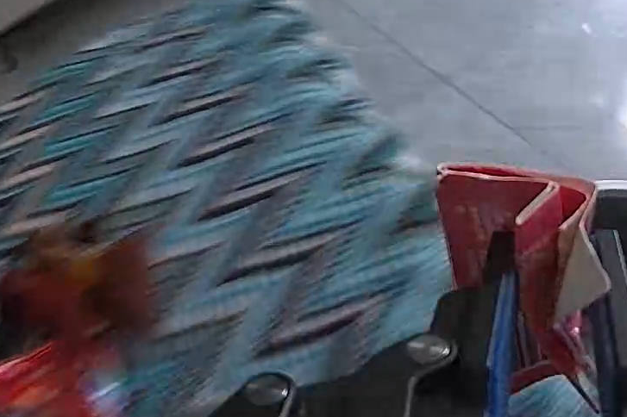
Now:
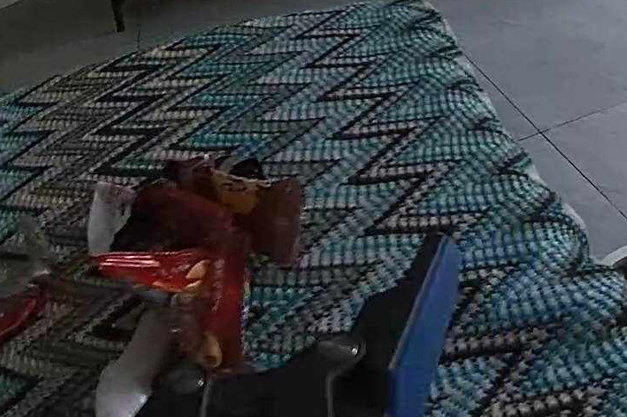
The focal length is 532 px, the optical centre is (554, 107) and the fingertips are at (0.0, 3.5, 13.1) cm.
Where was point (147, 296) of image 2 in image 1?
[16, 413]
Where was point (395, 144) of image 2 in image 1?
[242, 159]
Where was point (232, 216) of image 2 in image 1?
[78, 296]
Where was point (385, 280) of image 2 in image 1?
[249, 335]
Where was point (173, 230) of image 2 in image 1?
[34, 323]
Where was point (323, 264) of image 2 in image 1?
[186, 326]
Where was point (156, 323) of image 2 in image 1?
out of view
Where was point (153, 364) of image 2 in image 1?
out of view
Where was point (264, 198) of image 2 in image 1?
[106, 267]
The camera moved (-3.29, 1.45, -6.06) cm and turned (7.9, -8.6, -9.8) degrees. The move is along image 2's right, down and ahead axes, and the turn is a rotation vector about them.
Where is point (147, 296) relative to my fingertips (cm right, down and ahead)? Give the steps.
Same point in image 1: (16, 413)
Lens distortion: too large to triangulate
Estimated depth ≈ 16.5 cm
Right of the camera ≈ -17.3 cm
Down from the camera ≈ 8.1 cm
Offset = (right, down, depth) − fingertips = (-17.3, 8.1, 16.5) − (0.0, 3.5, 13.1) = (-17.3, 4.6, 3.4) cm
Between the fingers? no
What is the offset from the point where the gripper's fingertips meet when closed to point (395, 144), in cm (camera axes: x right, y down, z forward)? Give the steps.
Same point in image 1: (242, 159)
Lens distortion: too large to triangulate
Estimated depth ≈ 33.0 cm
Right of the camera ≈ -10.2 cm
Down from the camera ≈ 2.4 cm
Offset = (right, down, depth) − fingertips = (-10.2, 2.4, 33.0) − (0.0, 3.5, 13.1) = (-10.2, -1.1, 19.9) cm
Between the fingers? no
